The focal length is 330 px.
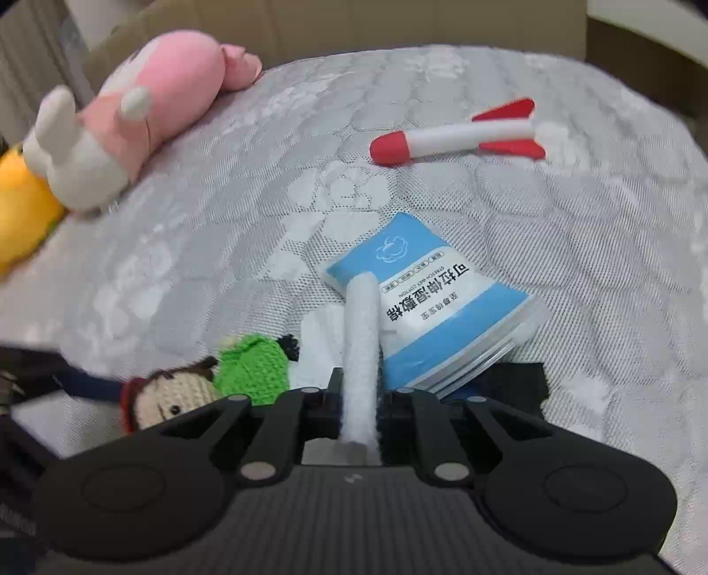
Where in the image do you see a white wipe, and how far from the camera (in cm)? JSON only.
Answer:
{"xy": [361, 335], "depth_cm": 13.4}

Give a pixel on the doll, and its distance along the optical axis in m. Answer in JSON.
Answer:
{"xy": [207, 385], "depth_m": 0.169}

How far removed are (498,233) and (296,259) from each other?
0.525 feet

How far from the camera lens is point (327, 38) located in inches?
21.16

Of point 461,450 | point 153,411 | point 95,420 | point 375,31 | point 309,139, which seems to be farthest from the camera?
point 375,31

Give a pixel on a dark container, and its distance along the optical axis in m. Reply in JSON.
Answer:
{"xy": [522, 376], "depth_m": 0.168}

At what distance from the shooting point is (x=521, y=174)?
10.20 inches

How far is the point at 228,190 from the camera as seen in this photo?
33.7 cm

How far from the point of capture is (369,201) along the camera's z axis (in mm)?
277

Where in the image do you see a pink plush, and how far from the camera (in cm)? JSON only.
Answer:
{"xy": [155, 102], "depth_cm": 36.2}

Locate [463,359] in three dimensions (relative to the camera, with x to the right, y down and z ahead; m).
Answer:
(0.052, 0.030, 0.153)

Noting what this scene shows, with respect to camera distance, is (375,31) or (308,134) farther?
(375,31)

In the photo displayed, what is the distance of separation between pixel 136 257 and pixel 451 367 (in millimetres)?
347

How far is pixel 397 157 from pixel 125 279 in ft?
1.032

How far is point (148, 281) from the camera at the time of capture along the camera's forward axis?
11.26 inches

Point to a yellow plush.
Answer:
[17, 212]

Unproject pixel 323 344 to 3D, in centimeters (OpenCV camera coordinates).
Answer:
(-1.7, 2.3, 16.3)

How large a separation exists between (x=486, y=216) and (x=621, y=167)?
18.4 cm

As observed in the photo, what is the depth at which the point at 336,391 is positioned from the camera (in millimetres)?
109

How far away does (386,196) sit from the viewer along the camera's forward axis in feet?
0.904

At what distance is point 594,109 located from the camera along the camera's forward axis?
0.979 feet

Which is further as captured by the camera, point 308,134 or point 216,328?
point 308,134
